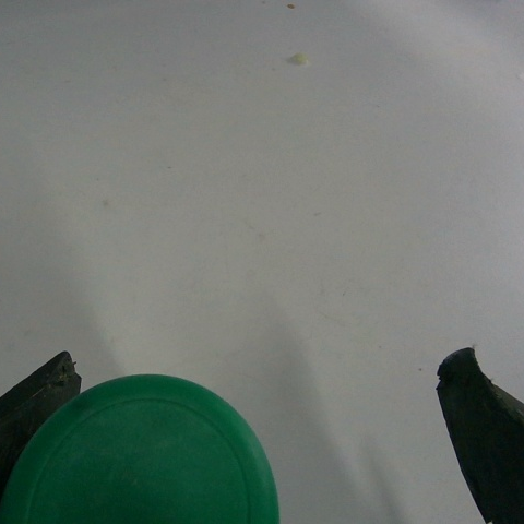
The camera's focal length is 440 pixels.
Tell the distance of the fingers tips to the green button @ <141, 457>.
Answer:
3.8 cm.
